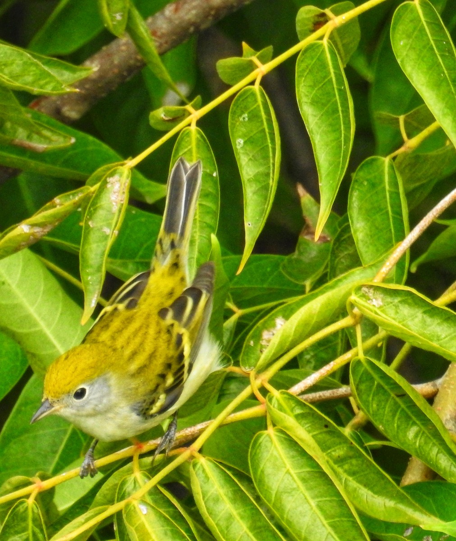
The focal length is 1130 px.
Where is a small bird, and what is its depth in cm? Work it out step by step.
Location: (143, 340)
Opposite edges: (80, 474), (199, 162)
Span in pixels = √((199 − 80)² + (474 − 162)²) = 334 px
Physical span ≈ 12.9 cm
Distance from the camera = focal length × physical span / span in pixels = 1130 × 12.9 / 334 = 43.6 cm
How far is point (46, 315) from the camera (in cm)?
39.7
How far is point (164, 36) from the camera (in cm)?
49.8
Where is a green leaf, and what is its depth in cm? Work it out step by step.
Location: (325, 118)
Opposite edges: (318, 41), (318, 235)
Span in pixels = 235 − 41 = 194 px
Physical span ≈ 5.8 cm
Distance from the camera = focal length × physical span / span in pixels = 1130 × 5.8 / 194 = 33.8 cm
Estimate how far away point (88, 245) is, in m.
0.35
